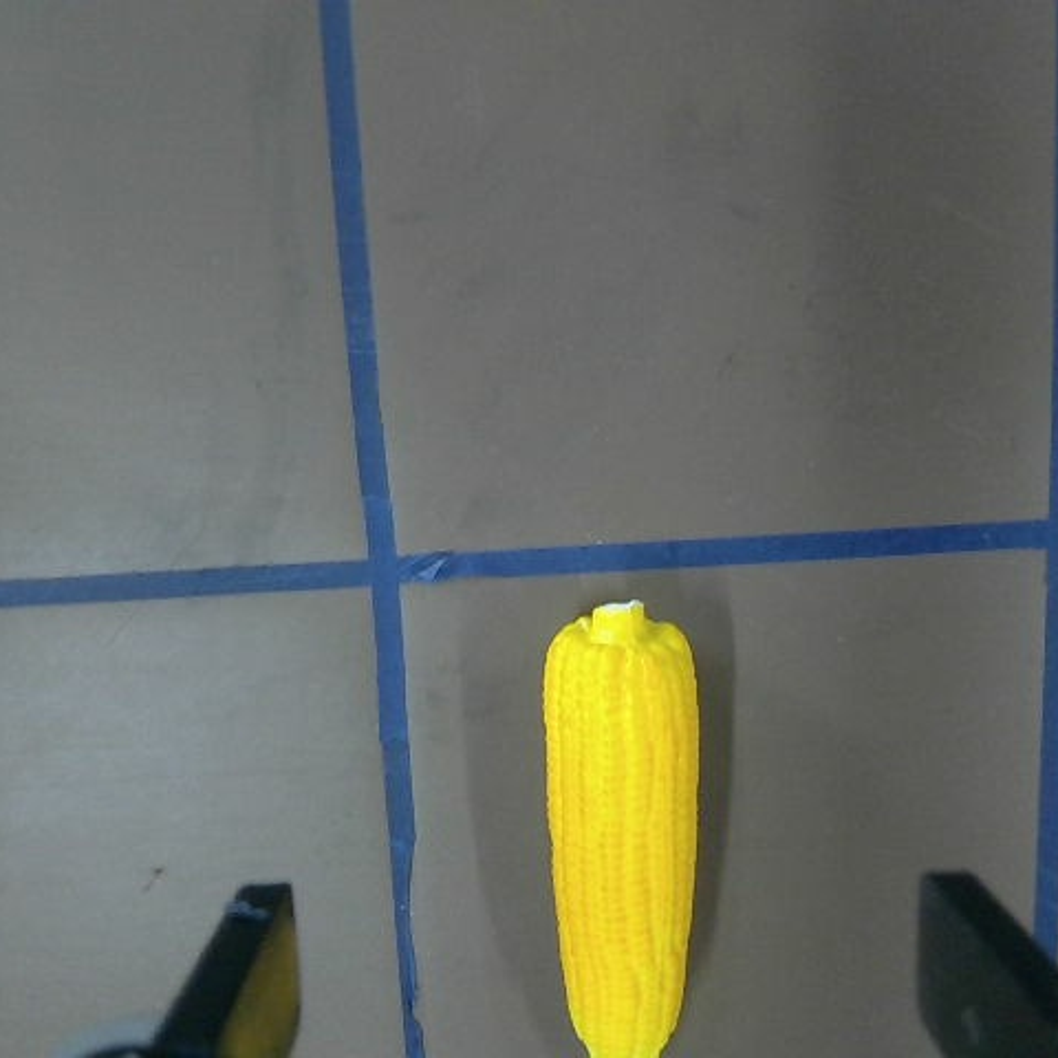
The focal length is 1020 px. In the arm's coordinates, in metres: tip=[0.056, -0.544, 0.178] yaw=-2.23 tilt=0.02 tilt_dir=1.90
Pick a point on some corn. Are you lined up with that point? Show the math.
Corn: pixel (620, 677)
Where the gripper would land: (573, 648)
Gap right in the picture ≈ 0.014 m
Gap up in the picture ≈ -0.008 m
Picture right, in the arm's axes = (cos(yaw), sin(yaw)) = (cos(-2.23), sin(-2.23)) = (-0.612, -0.790)
Picture up, in the arm's axes = (-sin(yaw), cos(yaw)) = (0.790, -0.612)
Move = gap right × picture right + gap up × picture up = 0.014 × (-0.612, -0.790) + (-0.008) × (0.790, -0.612) = (-0.015, -0.006) m
New position = tip + move = (0.056, -0.544) + (-0.015, -0.006) = (0.041, -0.550) m
Distance to move = √((-0.015)² + (-0.006)²) = 0.016 m
Lined up (within 0.02 m)? 0.016 < 0.02, so yes
